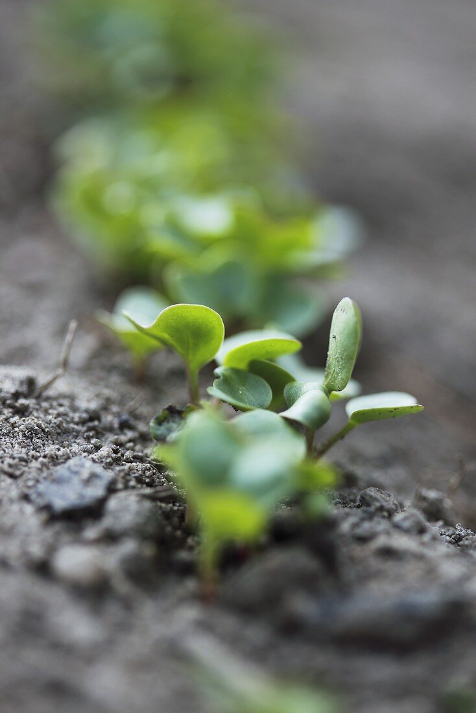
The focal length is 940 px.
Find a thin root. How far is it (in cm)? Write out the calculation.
Position in the image: (62, 358)
Endpoints: (42, 395), (77, 320)
Apparent span = √((77 − 42)² + (395 − 320)²) = 83 px
Physical span ≈ 1.7 cm
Depth = focal length × physical span / apparent span = 940 × 1.7 / 83 = 19.3 cm
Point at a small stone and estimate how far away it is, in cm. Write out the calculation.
Position in the image: (275, 579)
Endpoints: (223, 597), (321, 564)
Apparent span = √((321 − 223)² + (597 − 564)²) = 103 px
Physical span ≈ 1.5 cm
Depth = focal length × physical span / apparent span = 940 × 1.5 / 103 = 13.7 cm
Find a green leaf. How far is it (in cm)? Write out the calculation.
Position in the image: (187, 332)
Endpoints: (124, 315), (222, 342)
Apparent span = √((222 − 124)² + (342 − 315)²) = 102 px
Physical span ≈ 1.7 cm
Depth = focal length × physical span / apparent span = 940 × 1.7 / 102 = 15.7 cm
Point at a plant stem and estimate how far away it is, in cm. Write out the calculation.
Position in the image: (208, 567)
Endpoints: (207, 533), (208, 603)
Apparent span = √((208 − 207)² + (603 − 533)²) = 70 px
Physical span ≈ 1.0 cm
Depth = focal length × physical span / apparent span = 940 × 1.0 / 70 = 13.4 cm
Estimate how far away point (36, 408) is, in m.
0.18
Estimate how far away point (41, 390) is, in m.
0.19
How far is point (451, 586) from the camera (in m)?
0.14
